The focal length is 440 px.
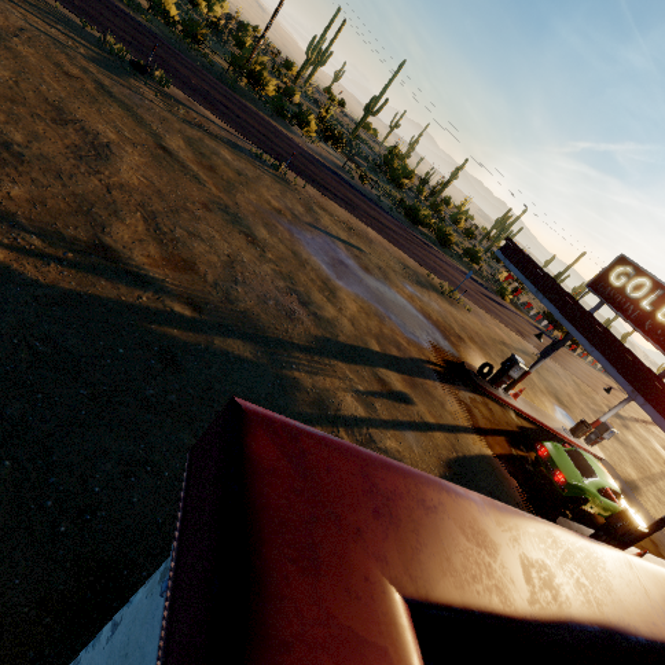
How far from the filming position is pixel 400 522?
0.86 meters

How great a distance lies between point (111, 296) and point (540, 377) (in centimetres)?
2497

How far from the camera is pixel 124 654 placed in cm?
93

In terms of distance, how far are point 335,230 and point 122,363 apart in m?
14.7

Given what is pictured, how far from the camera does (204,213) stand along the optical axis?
12859 millimetres

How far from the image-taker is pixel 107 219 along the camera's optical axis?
9.63 metres

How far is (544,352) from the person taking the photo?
57.8 feet

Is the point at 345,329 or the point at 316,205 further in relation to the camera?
the point at 316,205

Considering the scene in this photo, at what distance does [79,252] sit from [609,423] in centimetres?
2304

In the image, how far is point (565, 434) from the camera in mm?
19976

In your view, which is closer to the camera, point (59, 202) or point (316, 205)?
point (59, 202)

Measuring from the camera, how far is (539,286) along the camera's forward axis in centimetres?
1474

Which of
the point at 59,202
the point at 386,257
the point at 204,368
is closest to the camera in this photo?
the point at 204,368

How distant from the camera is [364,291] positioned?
660 inches

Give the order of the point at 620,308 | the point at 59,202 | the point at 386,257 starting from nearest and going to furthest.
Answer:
the point at 59,202 < the point at 620,308 < the point at 386,257

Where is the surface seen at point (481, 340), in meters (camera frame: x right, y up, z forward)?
(8.05, -0.42, 23.24)

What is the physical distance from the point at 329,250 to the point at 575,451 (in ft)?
38.0

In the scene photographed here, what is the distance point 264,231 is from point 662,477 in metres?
31.2

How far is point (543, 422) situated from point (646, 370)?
9169 millimetres

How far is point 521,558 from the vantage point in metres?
1.05

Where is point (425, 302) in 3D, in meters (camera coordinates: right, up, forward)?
(4.54, 1.41, 21.27)

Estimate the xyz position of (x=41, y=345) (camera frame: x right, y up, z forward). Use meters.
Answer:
(-3.99, -0.20, 6.31)

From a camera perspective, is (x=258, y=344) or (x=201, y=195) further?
(x=201, y=195)
